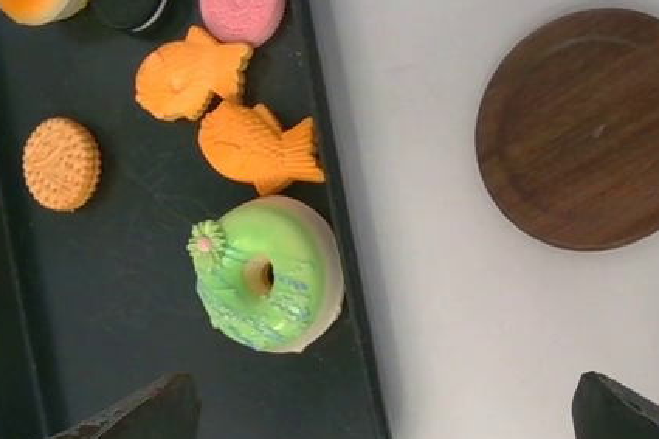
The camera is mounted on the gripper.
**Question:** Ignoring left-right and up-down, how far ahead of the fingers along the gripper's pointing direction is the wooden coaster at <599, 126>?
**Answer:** 12.7cm

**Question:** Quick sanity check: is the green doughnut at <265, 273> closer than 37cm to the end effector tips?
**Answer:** yes

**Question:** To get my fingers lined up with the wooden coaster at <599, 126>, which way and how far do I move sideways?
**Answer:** right: 7.8cm

